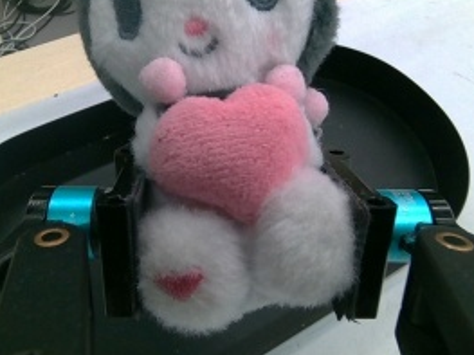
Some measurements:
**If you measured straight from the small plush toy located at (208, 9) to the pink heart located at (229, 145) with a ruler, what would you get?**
0.030 metres

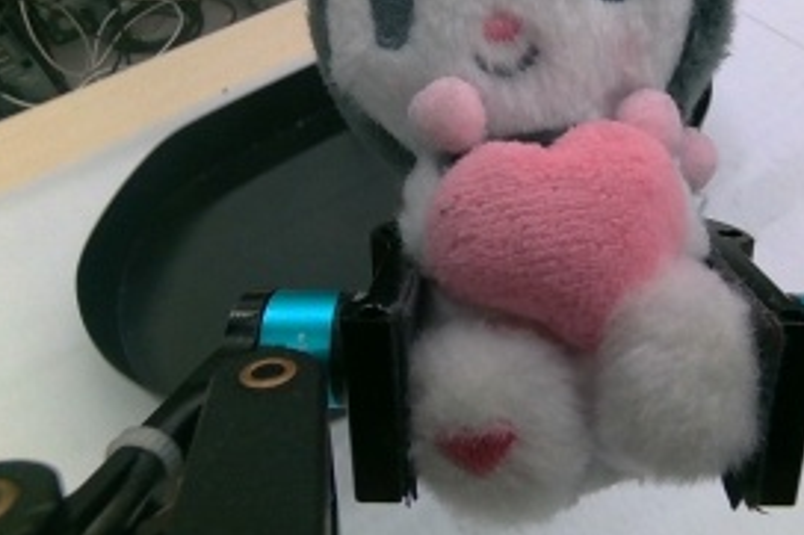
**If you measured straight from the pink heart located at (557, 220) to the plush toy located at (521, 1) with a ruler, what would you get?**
0.029 metres

